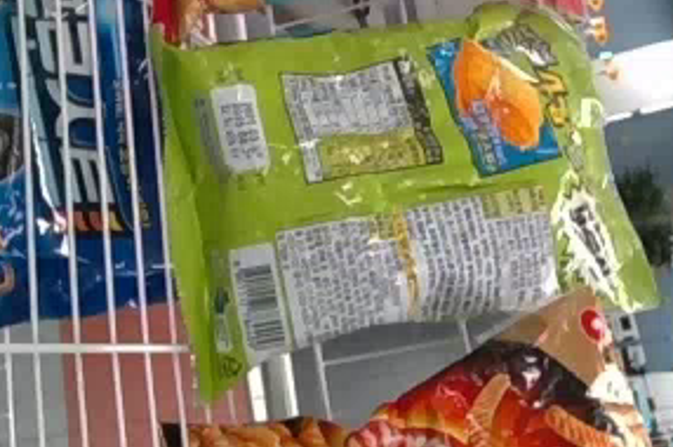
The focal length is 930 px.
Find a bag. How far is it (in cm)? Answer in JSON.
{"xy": [408, 172], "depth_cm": 41.4}
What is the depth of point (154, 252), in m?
0.46
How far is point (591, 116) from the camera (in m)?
0.47
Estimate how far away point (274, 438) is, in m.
0.38
